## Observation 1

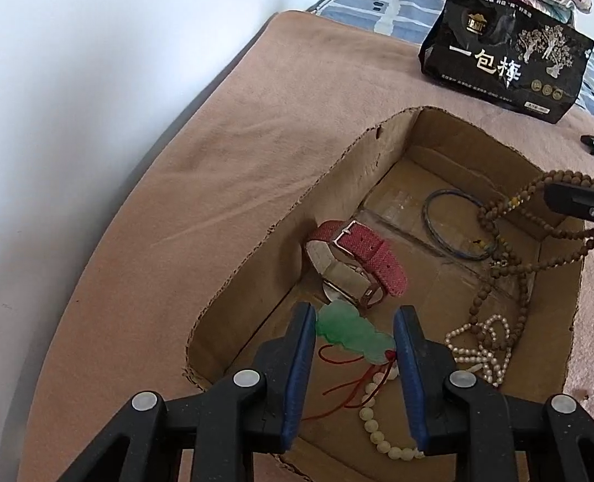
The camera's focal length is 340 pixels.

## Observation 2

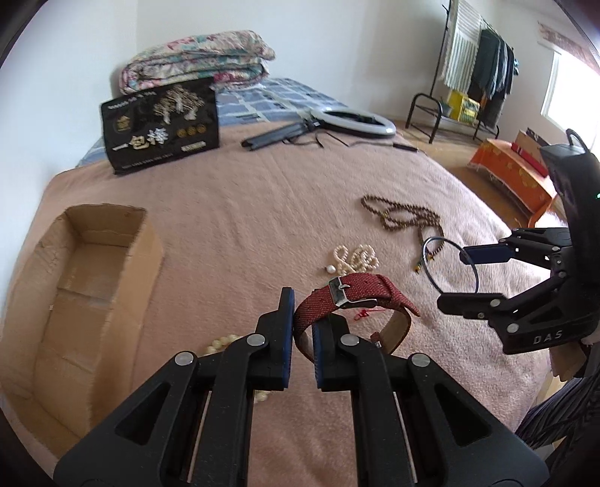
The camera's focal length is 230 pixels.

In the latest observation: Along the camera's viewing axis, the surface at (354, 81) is 59.1 inches out.
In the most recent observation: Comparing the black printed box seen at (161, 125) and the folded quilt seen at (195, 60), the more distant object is the folded quilt.
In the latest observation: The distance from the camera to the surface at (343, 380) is 2.5 inches.
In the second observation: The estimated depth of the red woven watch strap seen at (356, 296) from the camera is 3.8 inches.
